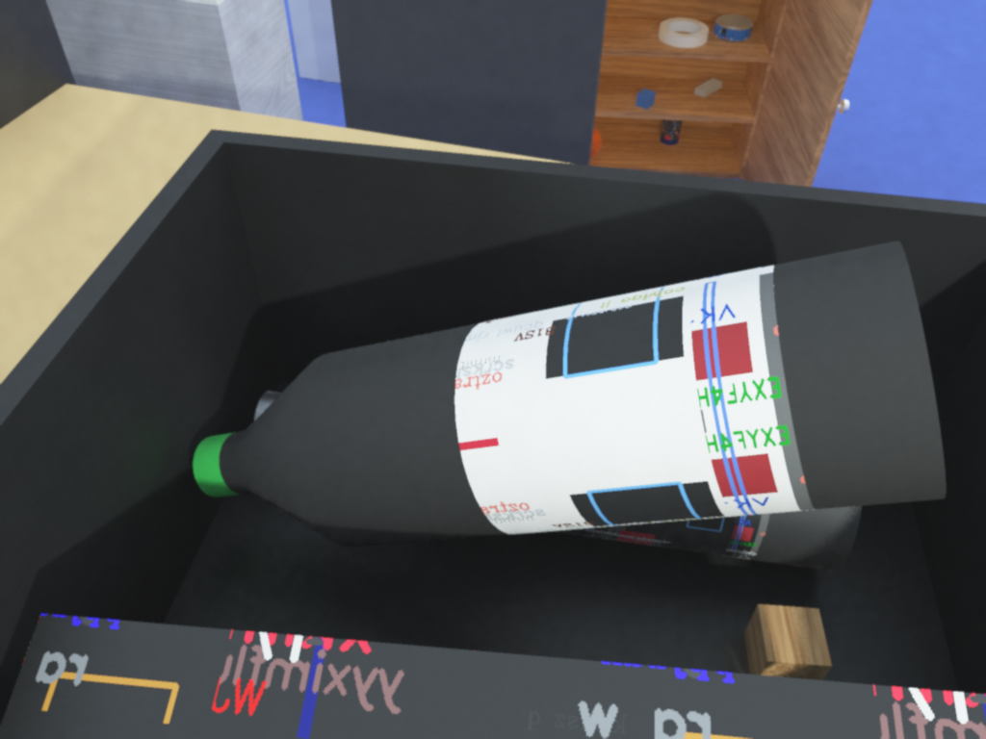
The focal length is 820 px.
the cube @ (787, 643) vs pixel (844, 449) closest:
pixel (844, 449)
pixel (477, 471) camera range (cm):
30.0
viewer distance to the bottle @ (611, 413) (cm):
27.7
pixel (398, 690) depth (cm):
24.3
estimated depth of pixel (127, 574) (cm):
36.1
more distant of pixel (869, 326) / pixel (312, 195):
pixel (312, 195)
